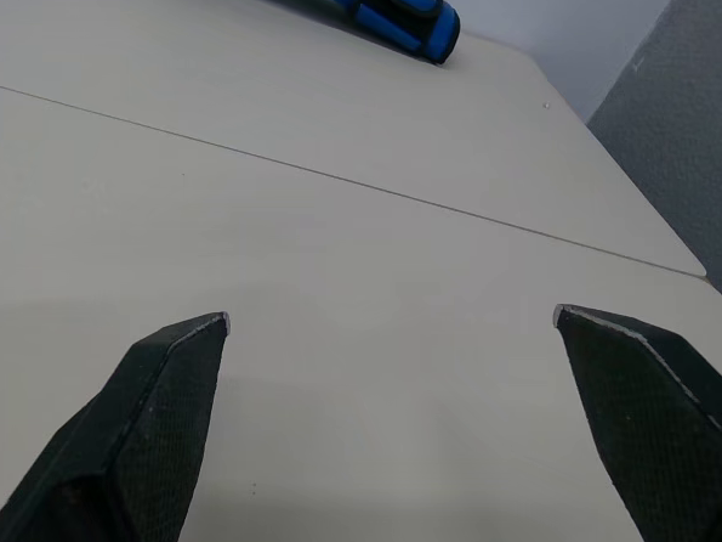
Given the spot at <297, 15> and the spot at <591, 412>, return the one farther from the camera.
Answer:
the spot at <297, 15>
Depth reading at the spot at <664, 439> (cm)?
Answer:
6.8 cm
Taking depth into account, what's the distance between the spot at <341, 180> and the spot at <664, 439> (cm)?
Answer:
20.0 cm
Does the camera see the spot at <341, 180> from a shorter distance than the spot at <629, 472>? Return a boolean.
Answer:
false
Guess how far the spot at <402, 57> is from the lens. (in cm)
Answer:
44.0 cm
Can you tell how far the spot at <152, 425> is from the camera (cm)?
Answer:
6.5 cm
